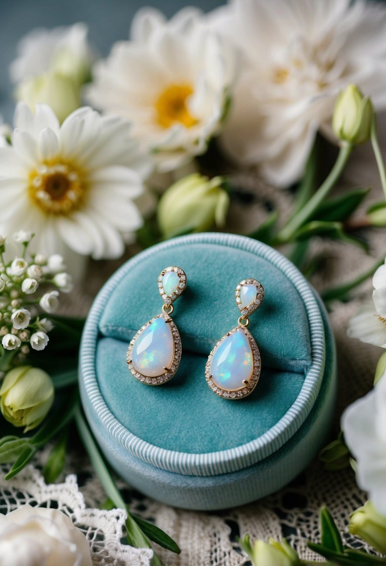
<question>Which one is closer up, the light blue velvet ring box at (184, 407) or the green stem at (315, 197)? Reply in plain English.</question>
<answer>Checking the light blue velvet ring box at (184, 407) against the green stem at (315, 197), the one with less depth is the light blue velvet ring box.</answer>
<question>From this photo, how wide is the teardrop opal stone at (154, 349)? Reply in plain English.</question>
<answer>The span of the teardrop opal stone at (154, 349) from edge to edge is 1 cm.</answer>
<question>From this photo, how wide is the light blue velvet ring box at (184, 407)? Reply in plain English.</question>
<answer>The estimated width of the light blue velvet ring box at (184, 407) is 6 cm.</answer>
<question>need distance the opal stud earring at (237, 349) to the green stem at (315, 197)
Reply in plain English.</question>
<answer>The opal stud earring at (237, 349) and the green stem at (315, 197) sit about 5 cm from each other.</answer>
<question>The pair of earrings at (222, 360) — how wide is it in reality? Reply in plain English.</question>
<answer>The physical width of the pair of earrings at (222, 360) comes out to 3 cm.</answer>
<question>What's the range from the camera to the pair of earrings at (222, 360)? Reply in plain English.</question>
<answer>The estimated depth of the pair of earrings at (222, 360) from the camera is 19 cm.</answer>
